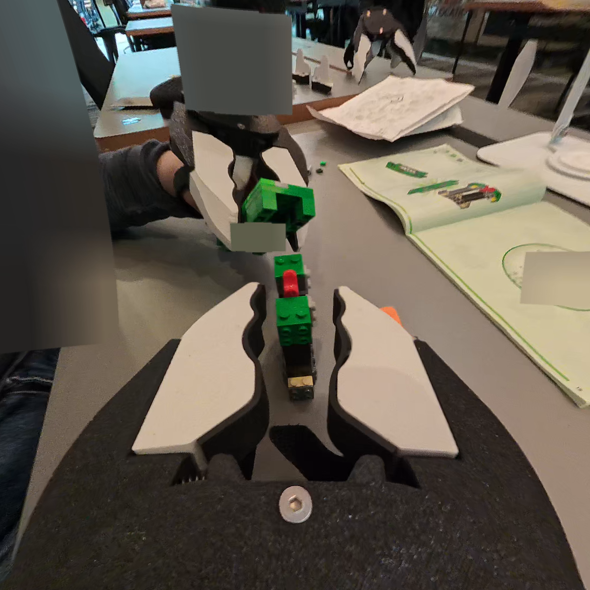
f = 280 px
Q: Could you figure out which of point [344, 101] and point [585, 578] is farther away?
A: Point [344, 101].
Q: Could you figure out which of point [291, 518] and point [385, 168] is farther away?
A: Point [385, 168].
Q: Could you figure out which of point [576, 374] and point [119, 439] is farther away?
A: Point [576, 374].
